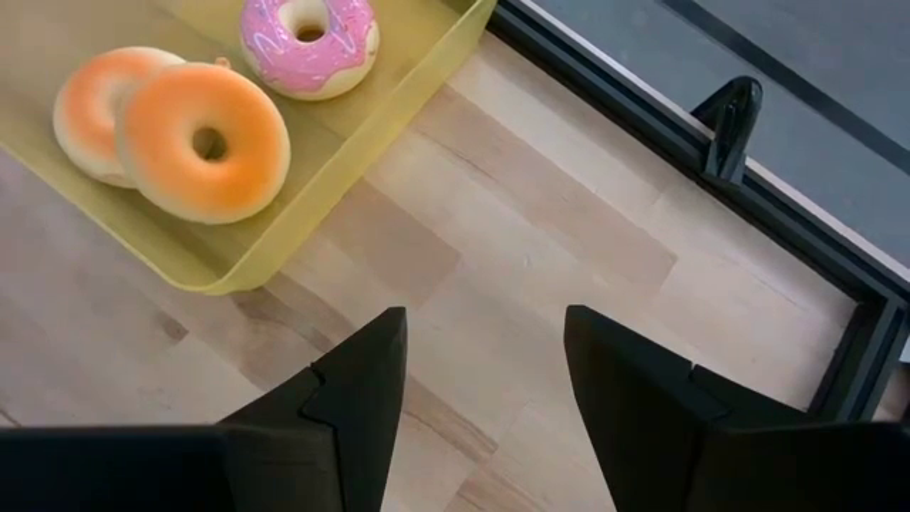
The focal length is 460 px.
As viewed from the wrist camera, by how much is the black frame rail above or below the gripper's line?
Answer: 0.9 cm up in the tool frame.
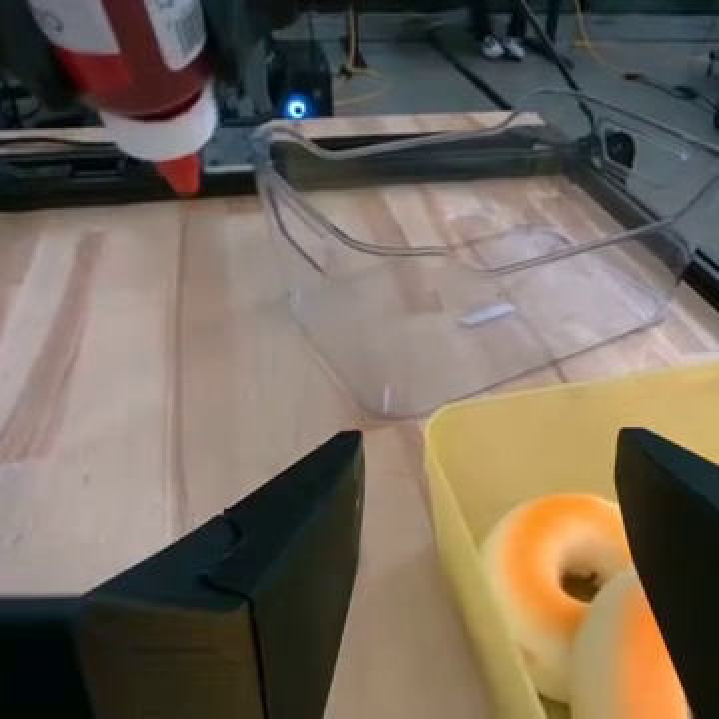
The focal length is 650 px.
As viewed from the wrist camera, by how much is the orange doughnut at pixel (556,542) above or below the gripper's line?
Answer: 10.1 cm down in the tool frame.
